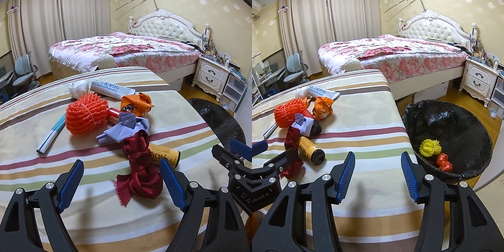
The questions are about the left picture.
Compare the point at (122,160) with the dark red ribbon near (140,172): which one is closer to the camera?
dark red ribbon near (140,172)
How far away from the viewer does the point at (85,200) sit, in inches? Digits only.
4.3
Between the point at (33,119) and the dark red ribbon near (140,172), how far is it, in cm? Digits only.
25.2
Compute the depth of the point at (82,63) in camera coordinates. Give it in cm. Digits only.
58.5
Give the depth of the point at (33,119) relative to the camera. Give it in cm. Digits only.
20.9
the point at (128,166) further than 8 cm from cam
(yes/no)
yes
